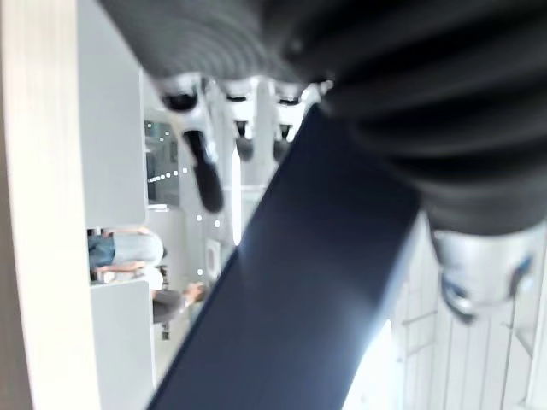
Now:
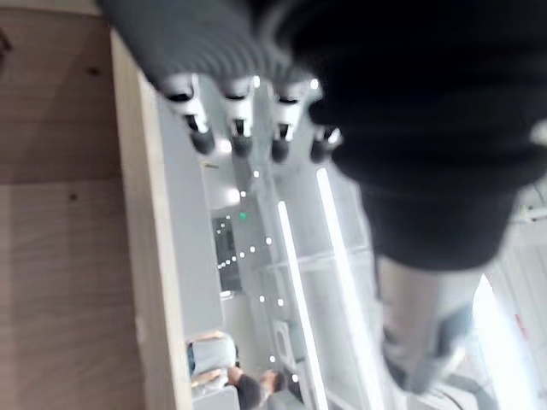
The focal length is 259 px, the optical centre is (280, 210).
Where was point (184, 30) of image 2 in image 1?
on the gripper
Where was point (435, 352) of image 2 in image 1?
moved
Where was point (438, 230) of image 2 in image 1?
on the gripper
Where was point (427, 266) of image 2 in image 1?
on the gripper
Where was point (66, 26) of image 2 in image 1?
out of view
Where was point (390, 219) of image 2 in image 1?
on the gripper
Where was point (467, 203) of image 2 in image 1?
on the gripper
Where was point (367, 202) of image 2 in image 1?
on the gripper
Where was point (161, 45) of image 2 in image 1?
on the gripper
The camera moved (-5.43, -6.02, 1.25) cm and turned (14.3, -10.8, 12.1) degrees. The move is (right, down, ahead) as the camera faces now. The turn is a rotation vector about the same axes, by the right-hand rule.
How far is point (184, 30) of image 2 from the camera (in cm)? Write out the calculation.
Match in image 1: it moves with the camera, so can't triangulate
Estimated depth ≈ 6.0 cm
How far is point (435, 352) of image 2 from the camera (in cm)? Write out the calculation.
Match in image 1: it moved, so can't triangulate
Estimated depth ≈ 9.6 cm
